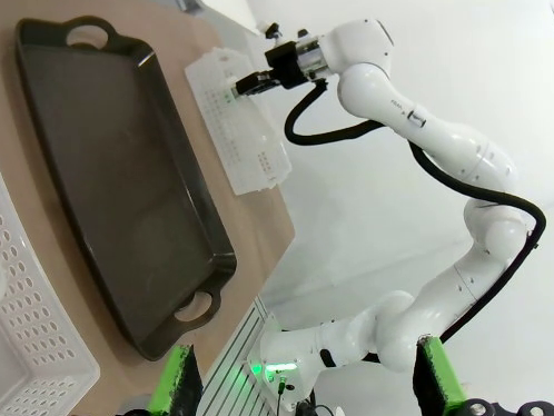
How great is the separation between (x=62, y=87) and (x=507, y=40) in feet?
4.998

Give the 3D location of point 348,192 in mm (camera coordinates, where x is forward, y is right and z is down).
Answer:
(1637, 293, -63)

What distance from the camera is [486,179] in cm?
67.5

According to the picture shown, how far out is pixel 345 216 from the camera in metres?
1.666

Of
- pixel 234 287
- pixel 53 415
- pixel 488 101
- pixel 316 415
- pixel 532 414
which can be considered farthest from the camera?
pixel 488 101

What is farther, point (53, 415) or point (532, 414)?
point (53, 415)

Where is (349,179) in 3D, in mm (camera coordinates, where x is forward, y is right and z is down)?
(1620, 295, -117)

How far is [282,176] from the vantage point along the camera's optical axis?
0.829m

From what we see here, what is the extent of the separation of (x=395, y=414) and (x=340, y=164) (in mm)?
1280

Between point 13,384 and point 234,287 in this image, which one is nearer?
point 13,384

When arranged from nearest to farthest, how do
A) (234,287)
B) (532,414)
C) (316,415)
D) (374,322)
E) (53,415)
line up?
1. (532,414)
2. (53,415)
3. (234,287)
4. (374,322)
5. (316,415)

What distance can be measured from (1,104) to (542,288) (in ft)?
6.405

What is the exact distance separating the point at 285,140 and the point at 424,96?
0.579 metres

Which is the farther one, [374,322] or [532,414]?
[374,322]

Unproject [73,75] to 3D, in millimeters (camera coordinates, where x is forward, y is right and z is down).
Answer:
(436, -249, -165)

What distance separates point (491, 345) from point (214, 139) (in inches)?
64.26

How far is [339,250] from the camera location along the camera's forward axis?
1709mm

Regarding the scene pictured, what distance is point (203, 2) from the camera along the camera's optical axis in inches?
34.93

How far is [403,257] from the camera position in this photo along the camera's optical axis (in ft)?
5.455

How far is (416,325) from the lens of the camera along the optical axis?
805 mm

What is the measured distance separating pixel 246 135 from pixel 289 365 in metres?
0.543

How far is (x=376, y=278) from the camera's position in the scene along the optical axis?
5.589 ft

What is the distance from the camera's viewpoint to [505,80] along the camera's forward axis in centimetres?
134.4
